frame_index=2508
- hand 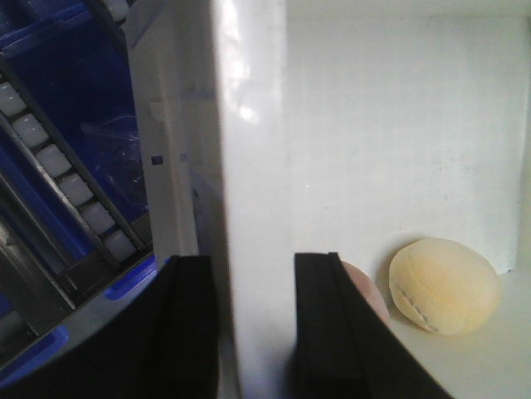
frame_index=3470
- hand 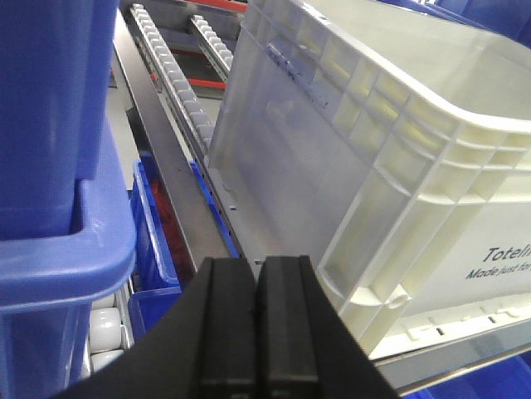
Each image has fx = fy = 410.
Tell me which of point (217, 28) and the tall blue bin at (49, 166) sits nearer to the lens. Of the tall blue bin at (49, 166) and point (217, 28), the one nearer the lens is the tall blue bin at (49, 166).
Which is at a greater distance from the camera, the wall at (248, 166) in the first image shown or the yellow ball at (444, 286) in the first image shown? Between the wall at (248, 166) in the first image shown and the yellow ball at (444, 286) in the first image shown, the object deeper in the scene is the yellow ball.
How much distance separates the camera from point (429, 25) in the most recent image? By my estimate, point (429, 25) in the most recent image is 0.496 m from the camera.
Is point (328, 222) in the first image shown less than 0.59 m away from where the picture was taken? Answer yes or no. yes
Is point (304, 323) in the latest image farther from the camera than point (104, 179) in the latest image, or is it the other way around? Of the pair point (304, 323) in the latest image and point (104, 179) in the latest image, the one farther out is point (104, 179) in the latest image.
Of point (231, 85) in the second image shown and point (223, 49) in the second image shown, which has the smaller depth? Looking at point (231, 85) in the second image shown and point (223, 49) in the second image shown, what sits nearer the lens is point (231, 85) in the second image shown.
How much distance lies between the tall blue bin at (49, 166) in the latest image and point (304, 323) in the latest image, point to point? The straight-line distance between the tall blue bin at (49, 166) in the latest image and point (304, 323) in the latest image is 0.128 m.
